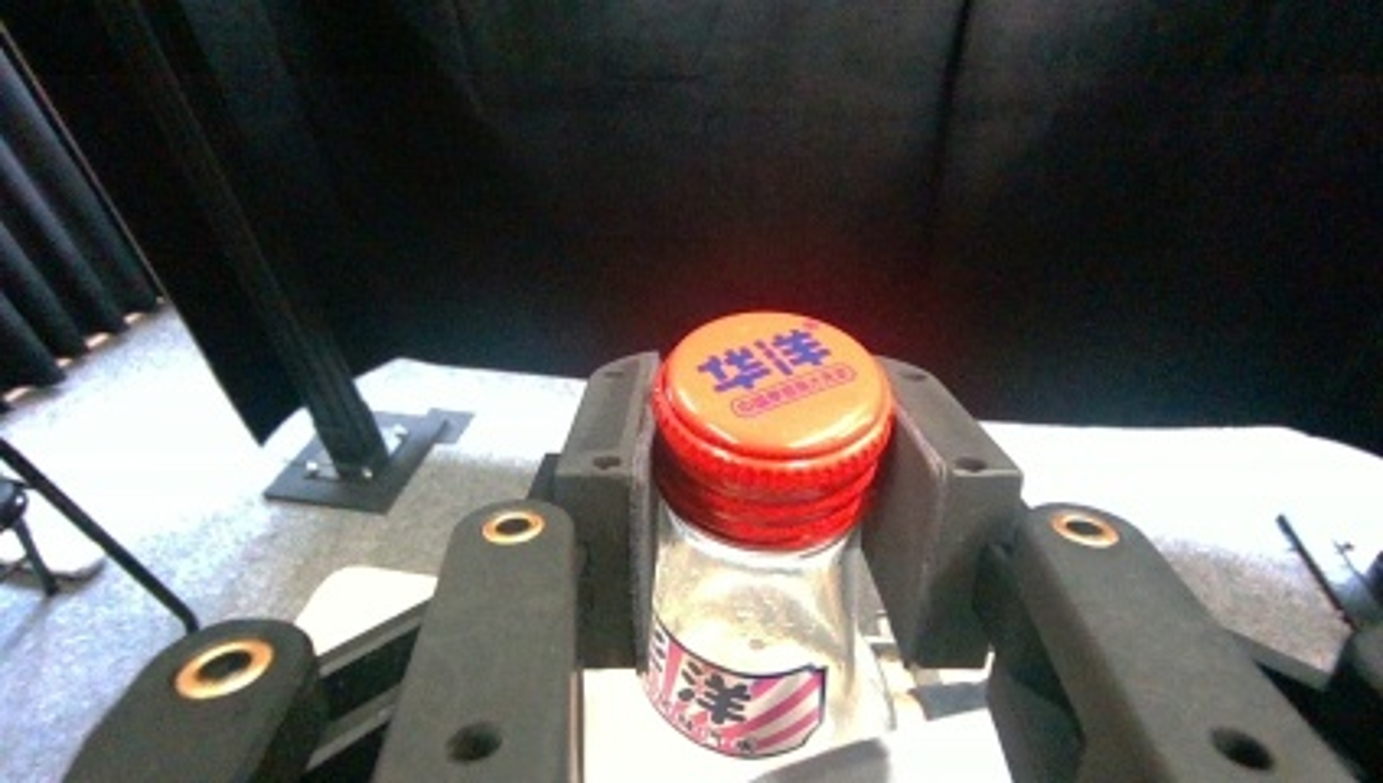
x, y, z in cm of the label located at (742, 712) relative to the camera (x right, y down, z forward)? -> (0.7, 4.3, 9.5)
